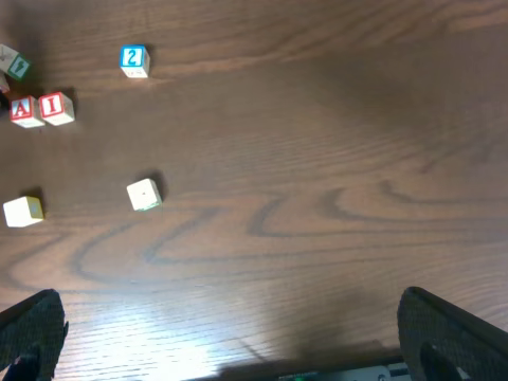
Suppose a caption reads 'the cube @ (135, 59) appears on the right side of the green-edged block @ (18, 70)'. Is the caption in error?
1) no
2) yes
1)
Of the cube @ (135, 59) and the green-edged block @ (18, 70), how many sit further left in the photo than the green-edged block @ (18, 70): none or one?
1) none
2) one
1)
